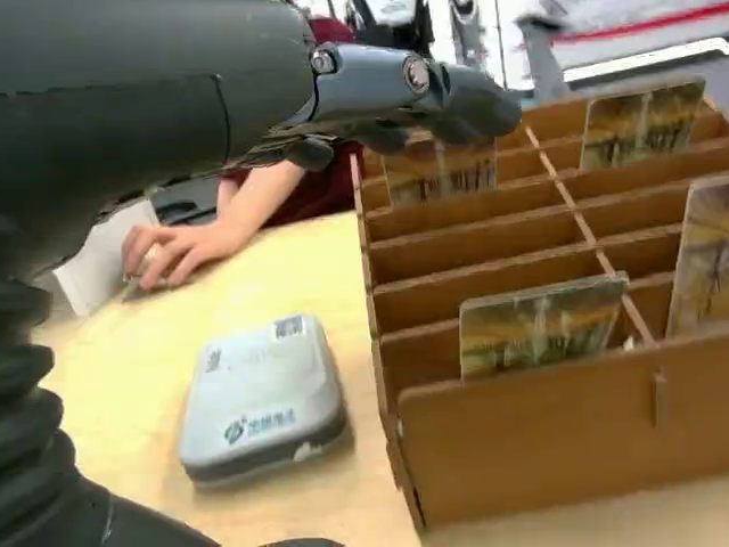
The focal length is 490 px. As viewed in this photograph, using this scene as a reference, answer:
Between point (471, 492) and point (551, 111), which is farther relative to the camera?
point (551, 111)

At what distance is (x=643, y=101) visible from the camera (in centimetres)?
20.7

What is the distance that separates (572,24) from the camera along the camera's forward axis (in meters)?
2.65

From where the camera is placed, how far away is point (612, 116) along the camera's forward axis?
0.21 meters

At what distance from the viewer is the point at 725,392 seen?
0.17 m

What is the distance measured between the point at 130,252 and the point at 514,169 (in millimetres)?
438

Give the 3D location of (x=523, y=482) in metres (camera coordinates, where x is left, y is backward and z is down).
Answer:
(-0.062, -0.186, 0.082)

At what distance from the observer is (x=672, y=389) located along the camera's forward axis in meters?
0.17

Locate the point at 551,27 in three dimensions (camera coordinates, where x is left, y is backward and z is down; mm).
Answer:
(-1063, -2699, -1395)

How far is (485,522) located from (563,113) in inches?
8.21

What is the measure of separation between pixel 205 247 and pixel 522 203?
0.40m

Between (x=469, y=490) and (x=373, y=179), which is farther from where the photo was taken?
(x=373, y=179)

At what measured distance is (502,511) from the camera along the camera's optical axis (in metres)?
0.19

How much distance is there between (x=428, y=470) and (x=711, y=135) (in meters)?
0.22

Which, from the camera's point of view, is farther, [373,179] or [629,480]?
[373,179]

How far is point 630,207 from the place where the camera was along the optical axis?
211 millimetres

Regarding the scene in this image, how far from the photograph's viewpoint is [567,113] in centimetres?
26.0

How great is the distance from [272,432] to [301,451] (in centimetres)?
1.8

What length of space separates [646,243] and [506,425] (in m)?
0.10

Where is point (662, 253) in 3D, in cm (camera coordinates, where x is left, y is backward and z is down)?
(-12.4, -19.5, -0.8)

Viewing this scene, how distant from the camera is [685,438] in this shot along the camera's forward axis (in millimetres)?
177
